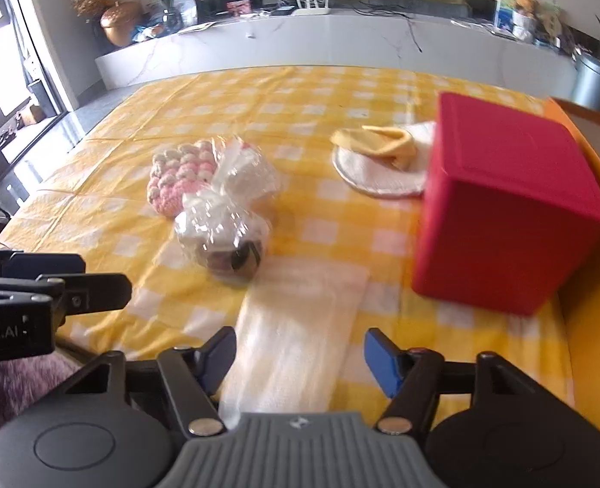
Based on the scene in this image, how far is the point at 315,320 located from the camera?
23.4 centimetres

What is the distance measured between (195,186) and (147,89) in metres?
0.498

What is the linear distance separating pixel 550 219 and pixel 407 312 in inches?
4.97

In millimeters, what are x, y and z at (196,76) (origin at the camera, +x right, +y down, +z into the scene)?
(-224, -365, 608)

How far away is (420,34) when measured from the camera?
1.284m

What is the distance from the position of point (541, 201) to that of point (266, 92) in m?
0.461

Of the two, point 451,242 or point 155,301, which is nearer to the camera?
point 451,242

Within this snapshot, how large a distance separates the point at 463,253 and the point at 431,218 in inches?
1.26

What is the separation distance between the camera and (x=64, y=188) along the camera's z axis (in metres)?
0.406

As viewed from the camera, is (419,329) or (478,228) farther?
(419,329)

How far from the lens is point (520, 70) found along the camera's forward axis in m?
1.216

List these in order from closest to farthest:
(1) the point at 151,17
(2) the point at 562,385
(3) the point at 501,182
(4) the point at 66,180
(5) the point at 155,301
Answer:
(3) the point at 501,182 → (2) the point at 562,385 → (5) the point at 155,301 → (4) the point at 66,180 → (1) the point at 151,17

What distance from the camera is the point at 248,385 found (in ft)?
0.680

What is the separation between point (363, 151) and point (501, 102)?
0.331 m

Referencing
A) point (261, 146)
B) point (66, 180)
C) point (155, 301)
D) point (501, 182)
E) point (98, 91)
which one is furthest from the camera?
point (98, 91)

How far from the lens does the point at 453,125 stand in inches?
7.19

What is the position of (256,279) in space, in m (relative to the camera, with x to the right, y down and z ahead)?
(-0.036, 0.029, 0.263)

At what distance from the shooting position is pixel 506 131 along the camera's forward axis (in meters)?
0.177

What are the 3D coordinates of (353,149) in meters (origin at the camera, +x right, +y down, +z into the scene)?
(0.058, -0.102, 0.336)

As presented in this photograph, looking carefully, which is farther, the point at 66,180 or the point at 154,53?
the point at 154,53

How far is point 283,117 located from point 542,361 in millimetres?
418

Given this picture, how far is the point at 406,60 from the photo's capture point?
1.415 metres

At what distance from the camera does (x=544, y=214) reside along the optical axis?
14.2 centimetres
